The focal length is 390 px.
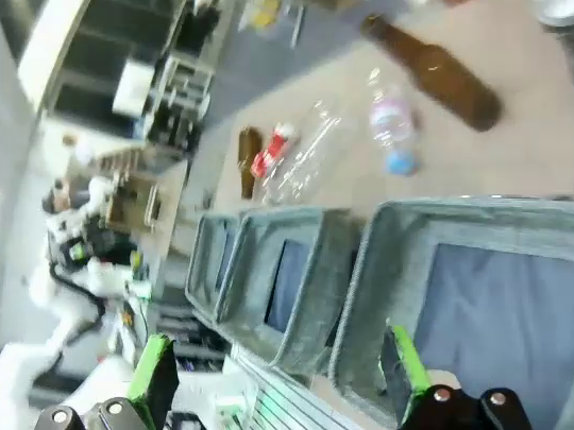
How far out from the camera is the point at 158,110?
4.900 metres

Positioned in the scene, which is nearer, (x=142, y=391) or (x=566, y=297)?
(x=142, y=391)

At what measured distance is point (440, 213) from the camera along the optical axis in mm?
370

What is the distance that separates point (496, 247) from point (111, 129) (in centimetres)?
608.2

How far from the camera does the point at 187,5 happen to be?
5461mm

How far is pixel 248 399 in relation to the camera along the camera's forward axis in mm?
947

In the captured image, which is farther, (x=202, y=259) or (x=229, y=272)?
(x=202, y=259)

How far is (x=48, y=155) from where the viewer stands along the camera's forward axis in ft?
16.360

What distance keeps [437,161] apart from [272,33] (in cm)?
349.1

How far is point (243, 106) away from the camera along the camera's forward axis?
3950 millimetres

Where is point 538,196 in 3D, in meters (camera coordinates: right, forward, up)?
(0.251, 0.328, 0.021)

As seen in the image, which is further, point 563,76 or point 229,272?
point 229,272

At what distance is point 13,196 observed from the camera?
14.852ft

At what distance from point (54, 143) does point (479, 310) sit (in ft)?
19.968

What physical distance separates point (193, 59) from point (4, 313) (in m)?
4.932

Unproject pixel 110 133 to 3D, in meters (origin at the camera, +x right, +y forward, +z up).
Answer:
(-2.739, 5.491, 1.307)

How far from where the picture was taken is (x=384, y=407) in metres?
0.353
